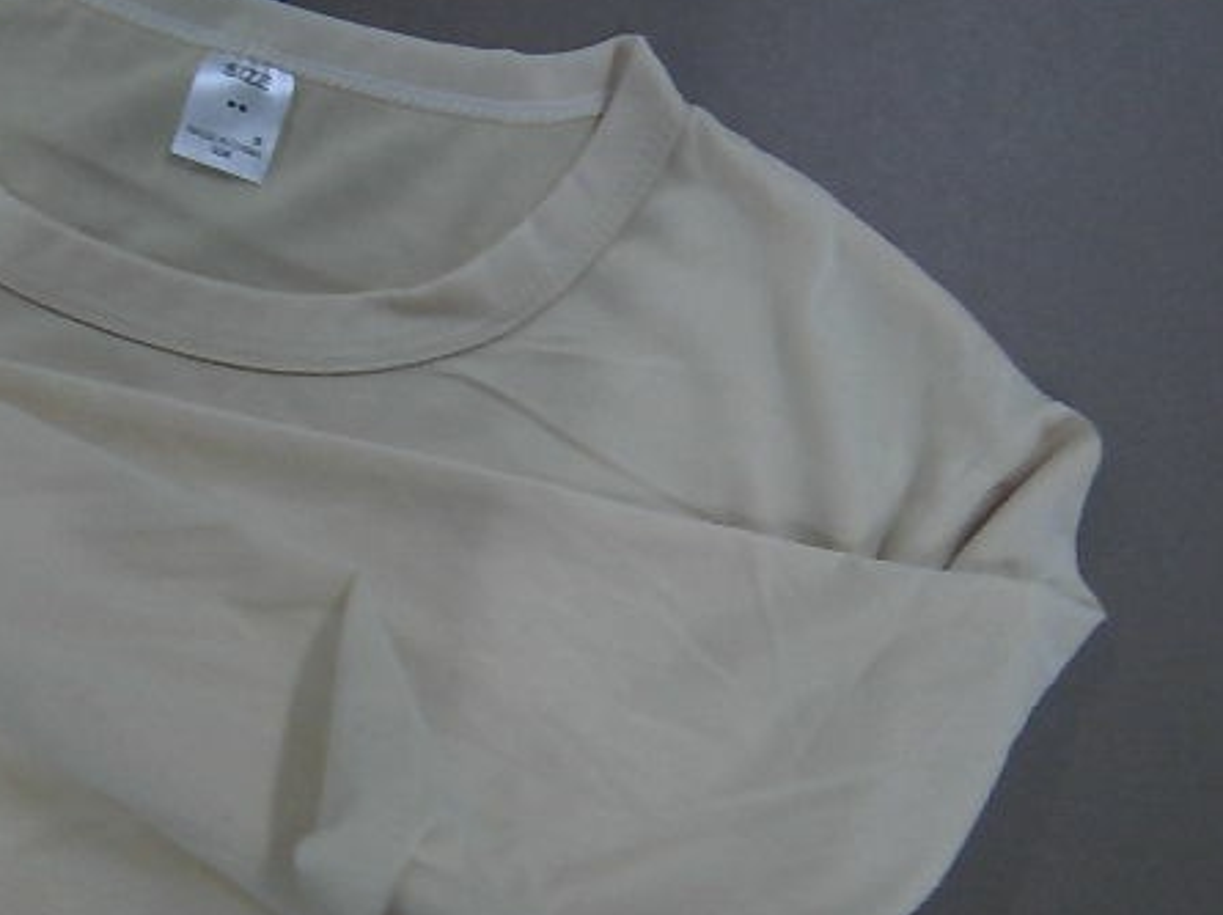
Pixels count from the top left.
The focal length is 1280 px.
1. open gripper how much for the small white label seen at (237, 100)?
0.8 inches.
